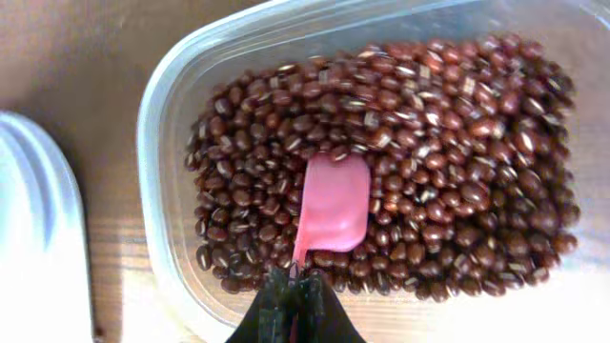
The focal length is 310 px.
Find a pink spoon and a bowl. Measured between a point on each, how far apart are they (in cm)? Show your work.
Pink spoon: at (331, 232), depth ≈ 11.0 cm
Bowl: at (282, 31), depth ≈ 10.2 cm
Difference across the image ≈ 7.0 cm
Depth difference = 11.0 - 10.2 = 0.8 cm
Straight-line distance = √(difference across the image² + depth difference²) = √(7.0² + 0.8²) = 7.0 cm
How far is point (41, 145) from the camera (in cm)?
21.3
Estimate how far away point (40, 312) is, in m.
0.216
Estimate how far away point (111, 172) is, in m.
0.221
